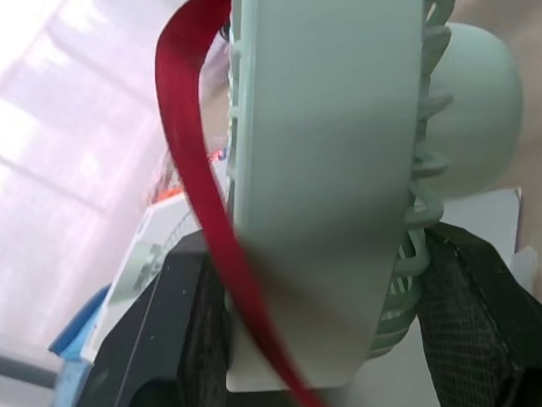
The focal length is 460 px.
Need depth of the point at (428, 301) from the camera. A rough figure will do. about 0.08 meters
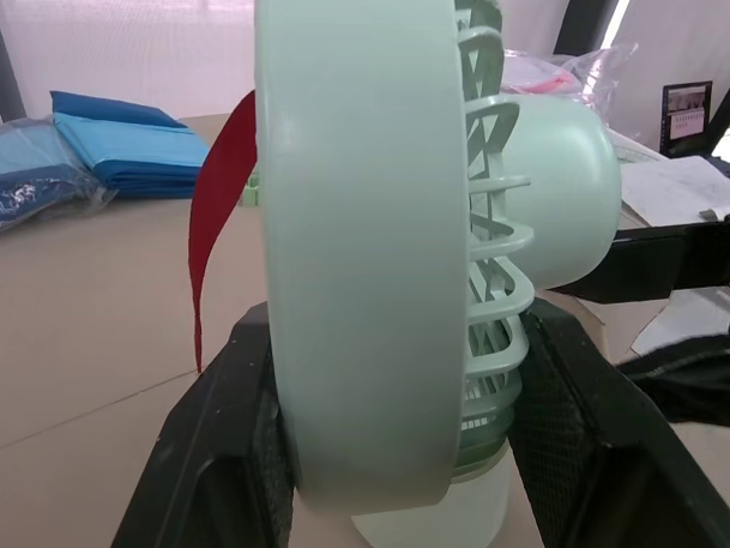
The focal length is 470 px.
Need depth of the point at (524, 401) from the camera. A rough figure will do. about 0.07 meters
